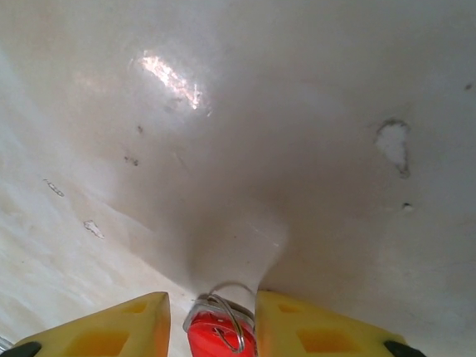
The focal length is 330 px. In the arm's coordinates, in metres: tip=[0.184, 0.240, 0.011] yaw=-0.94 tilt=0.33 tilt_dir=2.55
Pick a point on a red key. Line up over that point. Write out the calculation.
Red key: at (219, 350)
Going straight down, the gripper lands at: (216, 296)
Gap right in the picture: about 0.002 m
Gap up in the picture: about -0.020 m
Picture right, in the arm's axes = (cos(yaw), sin(yaw)) = (cos(-0.94), sin(-0.94)) = (0.590, -0.808)
Picture up, in the arm's axes = (-sin(yaw), cos(yaw)) = (0.808, 0.590)
Move = gap right * picture right + gap up * picture up = 0.002 * (0.590, -0.808) + (-0.020) * (0.808, 0.590) = (-0.015, -0.013) m
Target = tip + move = (0.184, 0.240) + (-0.015, -0.013) = (0.169, 0.227) m
Length of the move = sqrt((-0.015)^2 + (-0.013)^2) = 0.01985 m
Lined up to begin with (within 0.02 m)? 0.01985 < 0.02, so yes
